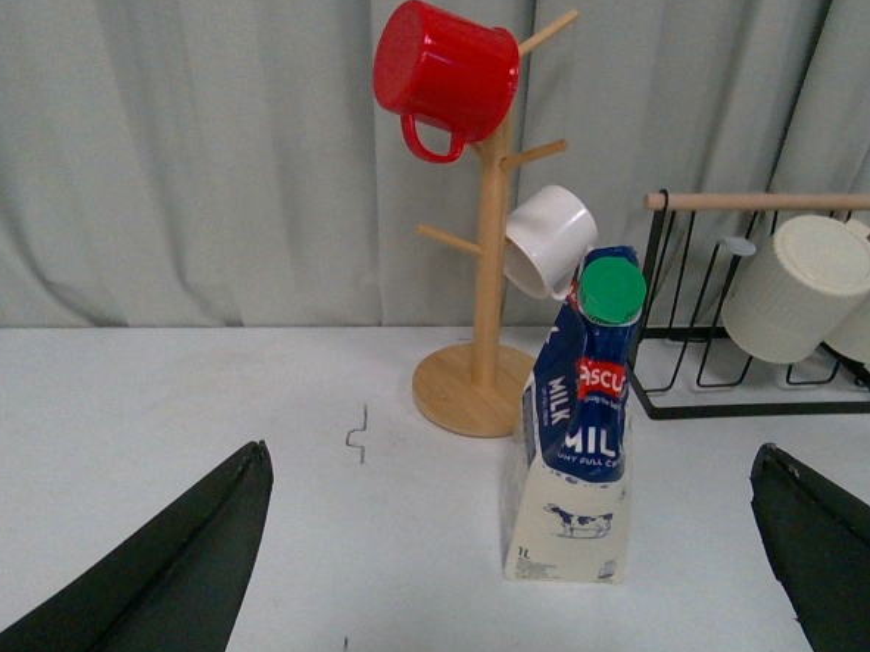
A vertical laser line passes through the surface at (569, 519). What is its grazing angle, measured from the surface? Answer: 11 deg.
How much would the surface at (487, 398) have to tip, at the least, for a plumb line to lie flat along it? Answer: 86 deg.
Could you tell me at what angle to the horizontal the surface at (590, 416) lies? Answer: 74 deg.
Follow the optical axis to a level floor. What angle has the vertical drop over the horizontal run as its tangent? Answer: 31 deg.
